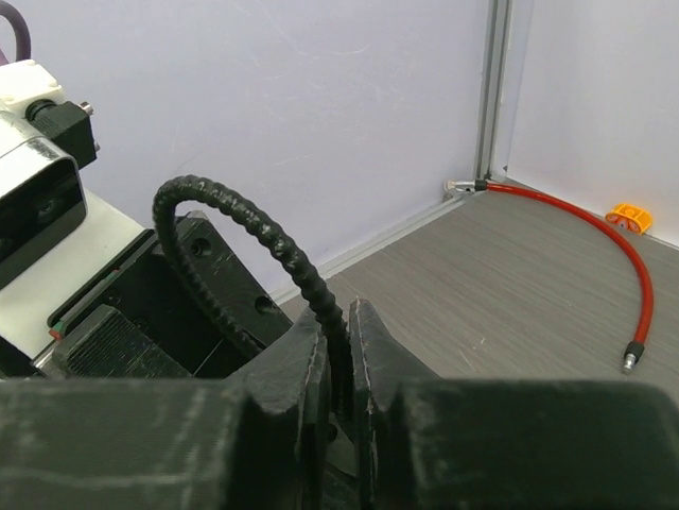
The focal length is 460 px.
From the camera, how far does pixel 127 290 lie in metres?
0.16

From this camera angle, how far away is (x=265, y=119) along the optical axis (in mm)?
633

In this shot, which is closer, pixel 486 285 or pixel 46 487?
pixel 46 487

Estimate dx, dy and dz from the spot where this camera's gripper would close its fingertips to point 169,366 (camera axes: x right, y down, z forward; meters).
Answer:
(-0.057, 0.020, 0.006)

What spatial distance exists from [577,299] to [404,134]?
1.281 ft

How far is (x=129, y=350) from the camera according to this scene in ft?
0.49

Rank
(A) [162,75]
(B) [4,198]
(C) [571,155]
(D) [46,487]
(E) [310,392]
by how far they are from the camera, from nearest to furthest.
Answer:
(D) [46,487] < (E) [310,392] < (B) [4,198] < (A) [162,75] < (C) [571,155]

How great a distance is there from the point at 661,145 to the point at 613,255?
0.601 feet

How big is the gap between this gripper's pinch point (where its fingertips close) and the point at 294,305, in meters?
0.54

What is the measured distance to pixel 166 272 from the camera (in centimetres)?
17.2

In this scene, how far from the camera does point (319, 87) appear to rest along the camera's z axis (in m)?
0.66

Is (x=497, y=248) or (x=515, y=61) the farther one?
(x=515, y=61)

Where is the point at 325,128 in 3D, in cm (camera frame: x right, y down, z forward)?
(-2.1, -19.3, 70.0)

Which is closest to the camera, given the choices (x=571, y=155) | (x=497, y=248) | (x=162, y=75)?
(x=162, y=75)

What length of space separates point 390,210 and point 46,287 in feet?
2.47

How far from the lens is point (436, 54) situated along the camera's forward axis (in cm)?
76.5

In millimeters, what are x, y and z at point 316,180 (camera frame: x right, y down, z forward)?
(-36, -119, 734)

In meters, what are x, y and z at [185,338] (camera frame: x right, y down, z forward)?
(-0.060, 0.032, 0.178)

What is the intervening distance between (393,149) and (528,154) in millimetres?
291

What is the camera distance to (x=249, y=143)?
0.64 meters

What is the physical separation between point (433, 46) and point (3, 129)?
0.74 meters

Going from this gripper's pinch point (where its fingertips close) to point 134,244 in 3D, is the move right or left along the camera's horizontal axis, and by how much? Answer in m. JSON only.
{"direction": "left", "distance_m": 0.076}

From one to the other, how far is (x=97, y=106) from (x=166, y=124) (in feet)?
0.25

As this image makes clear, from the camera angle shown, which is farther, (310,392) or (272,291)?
(272,291)

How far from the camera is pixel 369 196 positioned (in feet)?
2.70

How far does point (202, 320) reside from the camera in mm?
184

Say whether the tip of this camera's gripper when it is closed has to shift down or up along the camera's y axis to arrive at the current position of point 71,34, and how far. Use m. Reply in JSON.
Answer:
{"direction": "up", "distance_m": 0.238}
